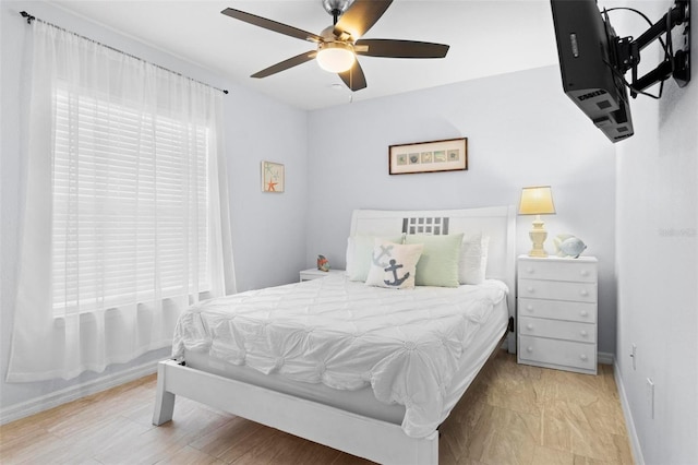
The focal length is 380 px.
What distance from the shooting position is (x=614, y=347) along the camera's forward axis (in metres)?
3.19

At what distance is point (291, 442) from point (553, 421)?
1526mm

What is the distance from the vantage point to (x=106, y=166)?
2734mm

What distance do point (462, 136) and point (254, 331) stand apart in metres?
2.92

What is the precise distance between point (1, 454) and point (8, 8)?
2533mm

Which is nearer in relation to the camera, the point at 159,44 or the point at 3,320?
the point at 3,320

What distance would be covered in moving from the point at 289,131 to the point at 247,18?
8.23 feet

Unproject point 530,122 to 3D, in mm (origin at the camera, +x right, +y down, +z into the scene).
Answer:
(1677, -1012, 3543)

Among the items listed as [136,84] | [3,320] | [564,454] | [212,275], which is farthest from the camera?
[212,275]

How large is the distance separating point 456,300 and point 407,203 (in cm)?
187

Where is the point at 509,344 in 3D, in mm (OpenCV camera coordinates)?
(1490, 1035, 3553)

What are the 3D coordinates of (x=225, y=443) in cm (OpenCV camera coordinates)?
(-66, 113, 205)

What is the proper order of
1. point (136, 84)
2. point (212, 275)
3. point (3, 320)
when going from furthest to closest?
1. point (212, 275)
2. point (136, 84)
3. point (3, 320)

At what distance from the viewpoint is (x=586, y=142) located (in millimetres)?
3312

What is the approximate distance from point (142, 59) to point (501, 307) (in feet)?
11.1

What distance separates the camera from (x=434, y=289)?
2910 millimetres

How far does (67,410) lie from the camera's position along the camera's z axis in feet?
8.05

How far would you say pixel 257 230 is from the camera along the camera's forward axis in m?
4.13

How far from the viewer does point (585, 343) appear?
118 inches

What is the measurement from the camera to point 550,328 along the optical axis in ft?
10.2

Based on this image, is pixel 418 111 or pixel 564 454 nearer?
pixel 564 454

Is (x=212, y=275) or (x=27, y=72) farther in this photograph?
(x=212, y=275)

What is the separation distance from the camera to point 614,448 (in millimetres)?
1981
